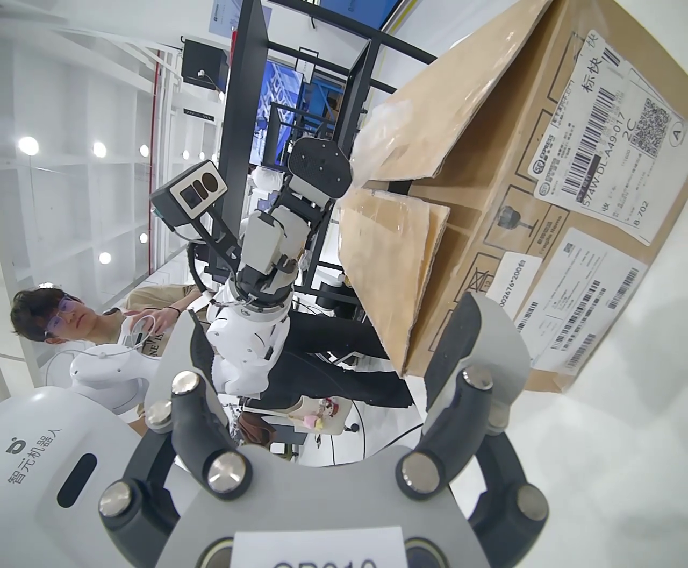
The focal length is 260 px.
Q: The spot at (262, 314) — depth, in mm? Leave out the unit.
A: 309
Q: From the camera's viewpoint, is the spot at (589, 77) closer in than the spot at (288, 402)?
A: yes
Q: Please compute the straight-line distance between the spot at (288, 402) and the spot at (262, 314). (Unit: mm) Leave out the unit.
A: 1098
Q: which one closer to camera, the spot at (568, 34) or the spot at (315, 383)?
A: spot at (568, 34)
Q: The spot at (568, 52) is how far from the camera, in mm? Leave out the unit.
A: 118
